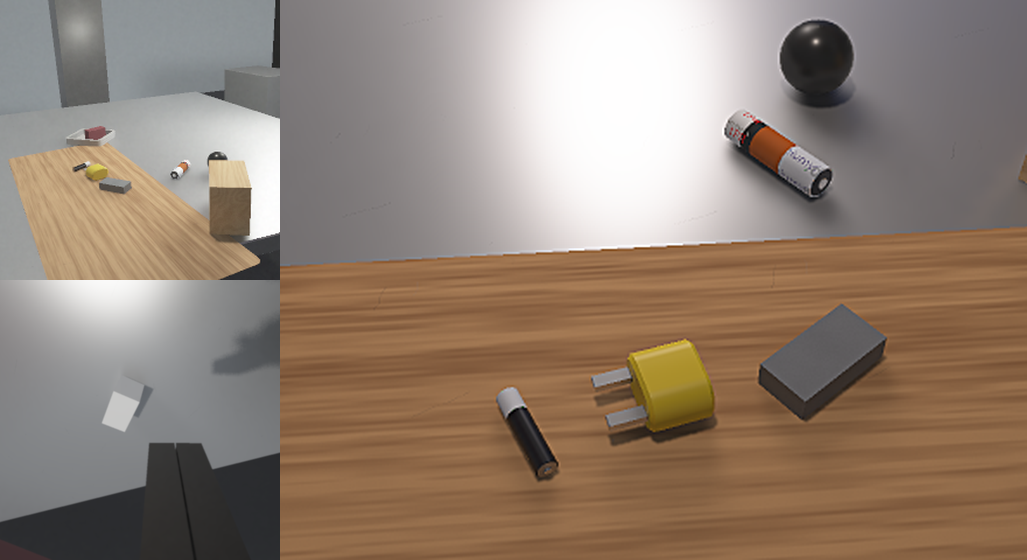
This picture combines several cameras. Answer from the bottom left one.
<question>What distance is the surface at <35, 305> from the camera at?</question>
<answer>The scene depth at the surface at <35, 305> is 21.5 centimeters.</answer>
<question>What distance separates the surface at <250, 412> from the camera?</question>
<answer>From the viewpoint of this photo, the surface at <250, 412> is 25.5 centimeters away.</answer>
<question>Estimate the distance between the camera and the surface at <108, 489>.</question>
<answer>The surface at <108, 489> sits 44.7 centimeters from the camera.</answer>
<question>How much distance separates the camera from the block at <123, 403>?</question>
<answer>The block at <123, 403> appears at a camera distance of 23.2 centimeters.</answer>
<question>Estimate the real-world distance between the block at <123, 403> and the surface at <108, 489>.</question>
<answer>The segment joining the block at <123, 403> and the surface at <108, 489> has a length of 28.1 centimeters.</answer>
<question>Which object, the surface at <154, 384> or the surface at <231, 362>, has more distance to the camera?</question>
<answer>Between the surface at <154, 384> and the surface at <231, 362>, the greater distance from the camera belongs to the surface at <154, 384>.</answer>
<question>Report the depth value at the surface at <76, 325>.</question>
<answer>Along the camera's viewing axis, the surface at <76, 325> is 22.1 centimeters out.</answer>
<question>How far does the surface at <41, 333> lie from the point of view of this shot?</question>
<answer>The camera sees the surface at <41, 333> at a depth of 23.4 centimeters.</answer>
